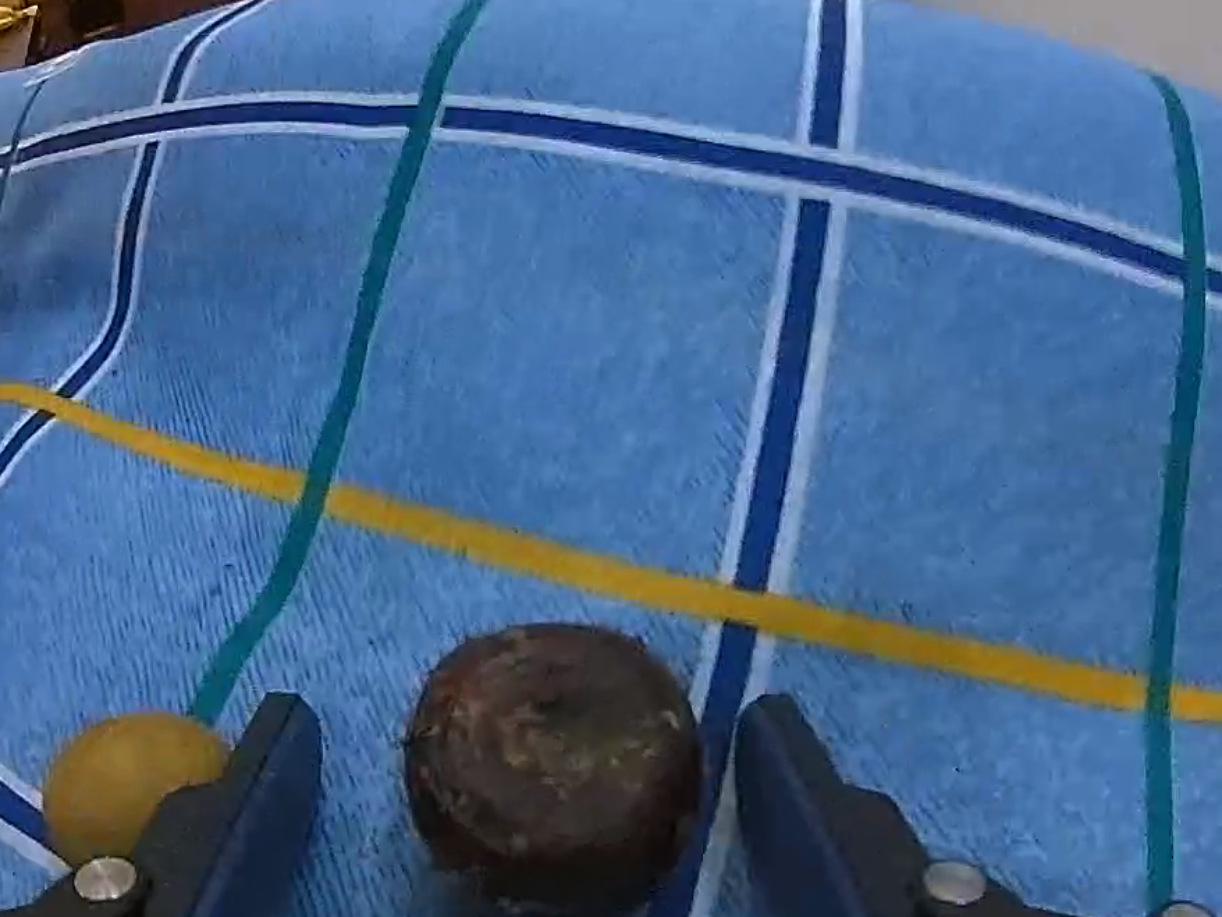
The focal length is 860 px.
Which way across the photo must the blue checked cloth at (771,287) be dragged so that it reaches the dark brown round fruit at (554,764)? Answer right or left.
left

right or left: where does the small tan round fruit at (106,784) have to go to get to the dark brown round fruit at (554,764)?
right

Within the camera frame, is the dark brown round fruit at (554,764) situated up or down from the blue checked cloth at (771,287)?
down

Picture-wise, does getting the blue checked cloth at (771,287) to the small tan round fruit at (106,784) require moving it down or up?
down

